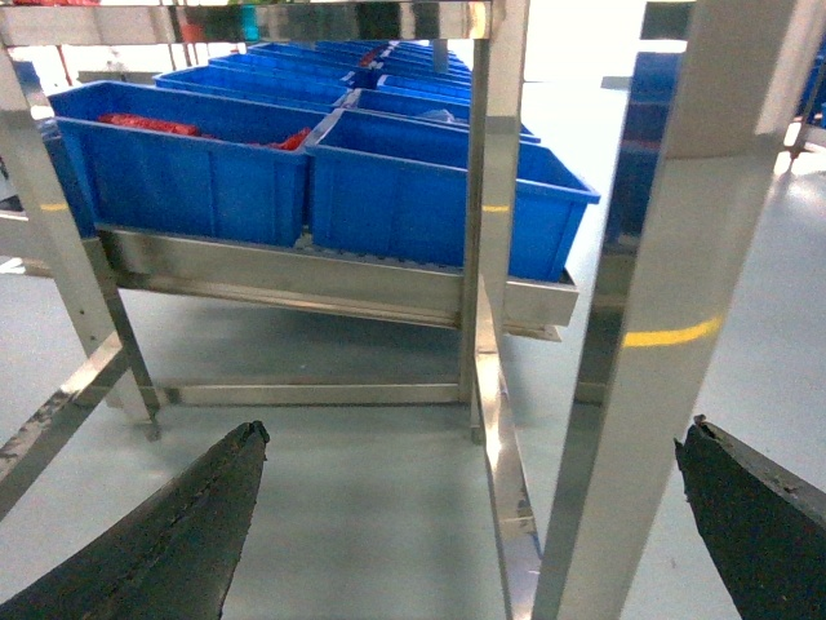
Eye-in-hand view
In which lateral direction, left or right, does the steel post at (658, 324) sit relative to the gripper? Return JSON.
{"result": "right"}

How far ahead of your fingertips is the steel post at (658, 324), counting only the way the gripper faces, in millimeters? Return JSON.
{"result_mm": 86}

